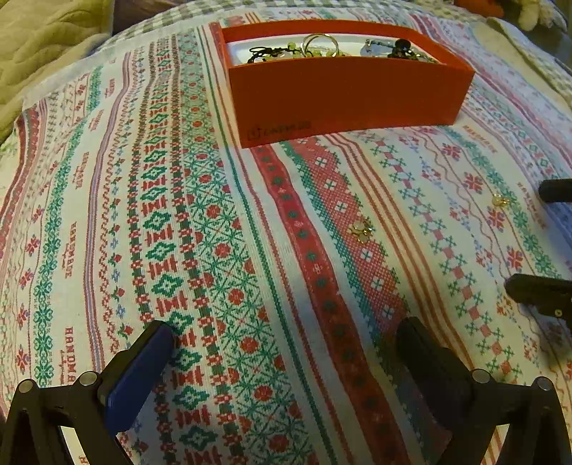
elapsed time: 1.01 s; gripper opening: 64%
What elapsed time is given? The elapsed time given is 1.01 s.
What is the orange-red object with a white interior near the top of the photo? It is an open rectangular box holding small metallic items.
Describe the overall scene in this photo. A surface is covered with a cloth printed with colourful striped and floral patterns, and an open box holding small trinkets sits towards the back. A few small metallic pieces lie loose on the cloth. Dark gripper fingers reach in from the bottom edge, and more dark parts show at the right.
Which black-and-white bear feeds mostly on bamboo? The giant panda
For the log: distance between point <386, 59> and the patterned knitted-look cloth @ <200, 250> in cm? 14.8cm.
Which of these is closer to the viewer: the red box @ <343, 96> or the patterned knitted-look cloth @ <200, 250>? The patterned knitted-look cloth.
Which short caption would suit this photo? A robot gripper over a patterned cloth with a box of trinkets.
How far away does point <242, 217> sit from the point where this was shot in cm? 12.0cm.
